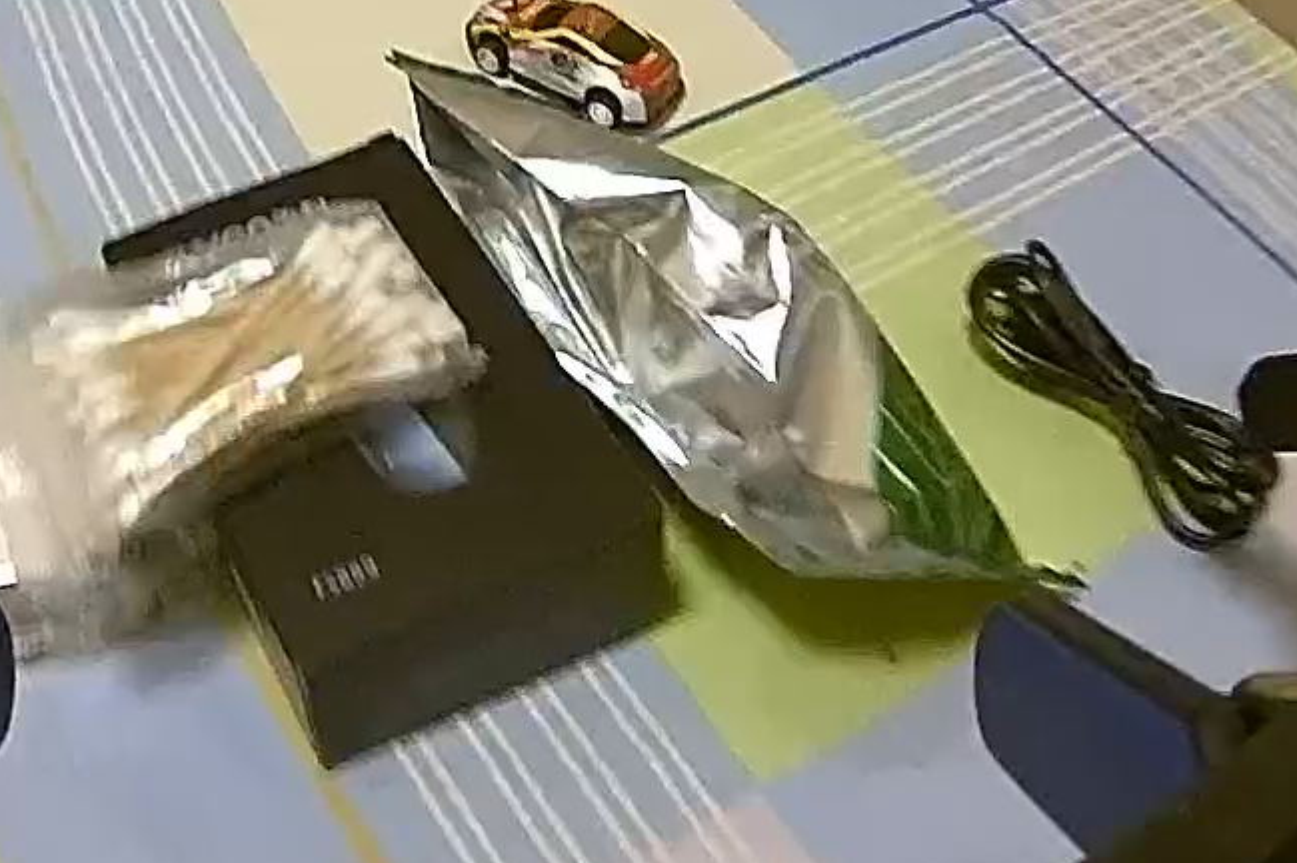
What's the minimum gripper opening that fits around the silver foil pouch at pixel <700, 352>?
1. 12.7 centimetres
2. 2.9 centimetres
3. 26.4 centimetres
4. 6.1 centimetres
4
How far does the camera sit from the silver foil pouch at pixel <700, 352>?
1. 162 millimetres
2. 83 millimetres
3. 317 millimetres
3
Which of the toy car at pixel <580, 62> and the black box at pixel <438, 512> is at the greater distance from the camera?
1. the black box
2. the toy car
2
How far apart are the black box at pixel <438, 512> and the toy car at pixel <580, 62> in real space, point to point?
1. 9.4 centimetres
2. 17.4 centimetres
2
